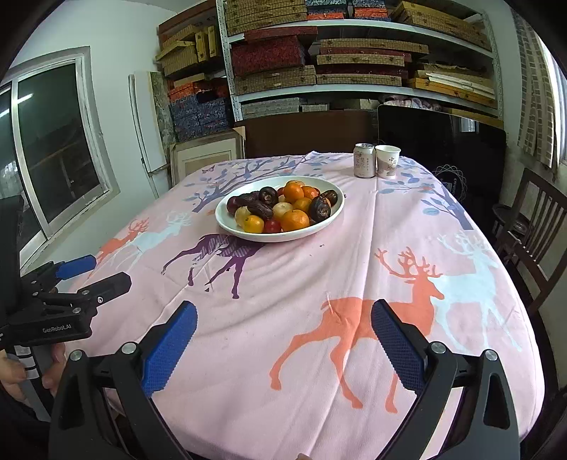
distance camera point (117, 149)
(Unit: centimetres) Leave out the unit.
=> 104.8
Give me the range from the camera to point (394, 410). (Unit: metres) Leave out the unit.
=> 0.129
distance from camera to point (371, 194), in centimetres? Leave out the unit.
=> 47.3
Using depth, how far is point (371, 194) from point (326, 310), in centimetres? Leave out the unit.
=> 33.7
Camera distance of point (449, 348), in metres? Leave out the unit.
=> 0.162
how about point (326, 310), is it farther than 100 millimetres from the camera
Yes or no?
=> Yes
